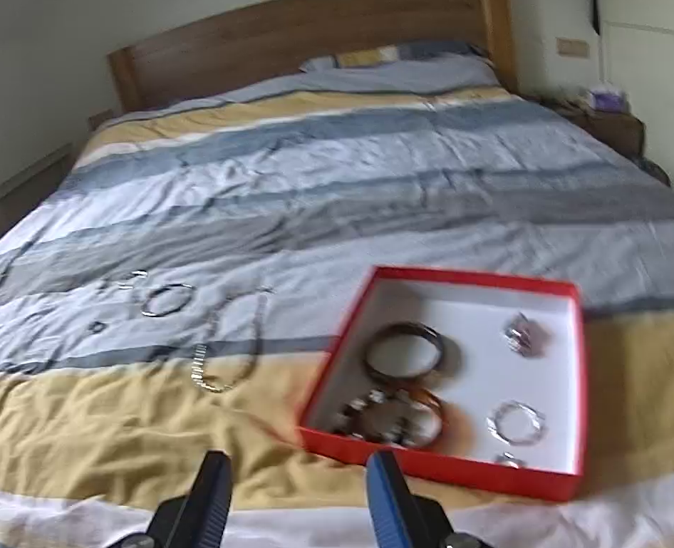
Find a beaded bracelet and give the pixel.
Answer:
(395, 420)

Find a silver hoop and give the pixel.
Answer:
(167, 301)

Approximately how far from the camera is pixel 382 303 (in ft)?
1.48

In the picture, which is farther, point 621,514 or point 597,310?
point 597,310

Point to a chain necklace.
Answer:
[231, 342]

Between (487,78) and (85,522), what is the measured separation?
5.747 ft

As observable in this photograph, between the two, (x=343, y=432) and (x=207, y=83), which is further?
(x=207, y=83)

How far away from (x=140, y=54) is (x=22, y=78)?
2.170 feet

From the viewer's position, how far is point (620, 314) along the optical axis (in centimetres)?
37.1

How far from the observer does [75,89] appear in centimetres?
191.6

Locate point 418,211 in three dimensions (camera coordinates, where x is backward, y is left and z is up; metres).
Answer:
(-0.638, -0.120, 0.094)

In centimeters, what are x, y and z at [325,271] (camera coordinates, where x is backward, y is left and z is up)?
(-53.3, 1.4, 0.4)

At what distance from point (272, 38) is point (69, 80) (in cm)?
113.5

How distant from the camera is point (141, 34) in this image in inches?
70.34

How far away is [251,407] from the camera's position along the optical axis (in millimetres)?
357

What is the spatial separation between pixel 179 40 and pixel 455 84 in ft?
4.11

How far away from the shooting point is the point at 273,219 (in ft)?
2.30

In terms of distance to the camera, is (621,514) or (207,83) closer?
(621,514)

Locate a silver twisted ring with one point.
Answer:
(518, 422)

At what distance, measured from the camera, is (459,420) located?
32.0cm

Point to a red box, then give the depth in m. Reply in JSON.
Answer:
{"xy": [449, 474], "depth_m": 0.263}

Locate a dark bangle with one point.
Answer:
(406, 353)

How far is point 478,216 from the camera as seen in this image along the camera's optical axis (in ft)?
1.93
